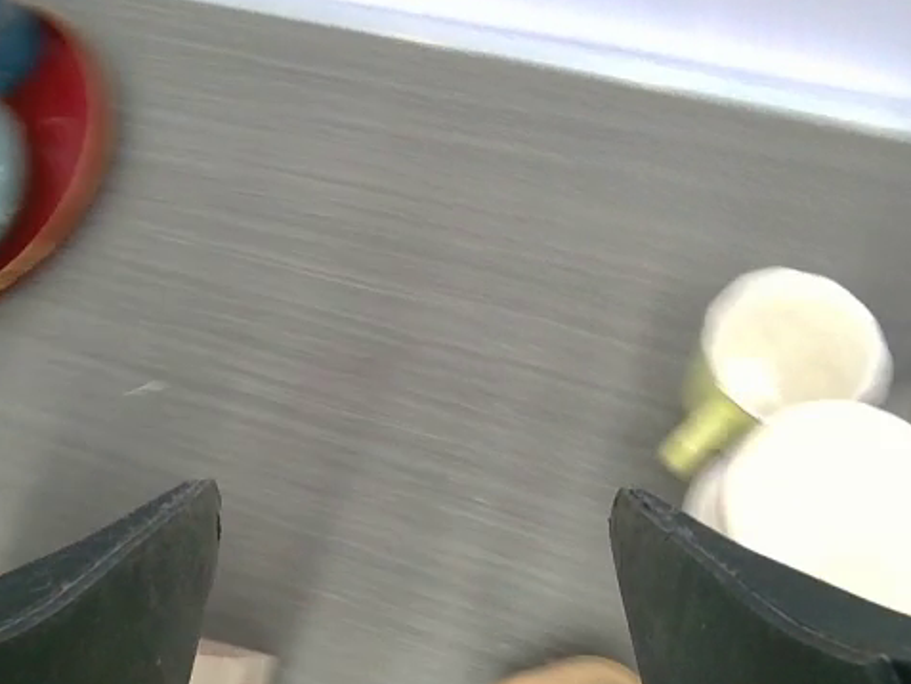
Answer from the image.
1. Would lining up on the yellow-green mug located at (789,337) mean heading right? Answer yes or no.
Yes
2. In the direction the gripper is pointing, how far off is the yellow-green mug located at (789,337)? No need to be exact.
Estimated 21 centimeters.
